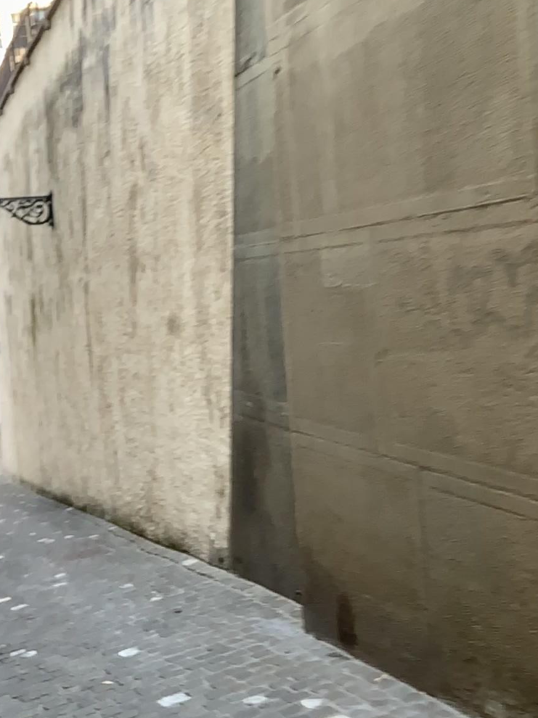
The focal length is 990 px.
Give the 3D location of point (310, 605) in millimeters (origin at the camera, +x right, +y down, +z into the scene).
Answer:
(198, 1173, 4774)

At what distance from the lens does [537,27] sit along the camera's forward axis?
9.04 feet

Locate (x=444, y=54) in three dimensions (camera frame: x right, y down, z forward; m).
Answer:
(0.57, -0.98, 3.18)

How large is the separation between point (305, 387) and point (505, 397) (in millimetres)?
1562

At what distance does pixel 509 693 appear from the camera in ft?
10.6

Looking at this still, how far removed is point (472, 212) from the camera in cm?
315

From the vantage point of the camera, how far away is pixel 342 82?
12.6 ft

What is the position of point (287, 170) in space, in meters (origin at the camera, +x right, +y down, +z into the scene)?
(0.08, -0.86, 4.51)

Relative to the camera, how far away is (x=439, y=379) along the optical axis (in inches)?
135

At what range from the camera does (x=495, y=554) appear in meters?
3.24

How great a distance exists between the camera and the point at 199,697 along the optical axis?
393cm

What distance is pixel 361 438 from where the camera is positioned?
13.2ft

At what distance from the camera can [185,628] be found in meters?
4.98
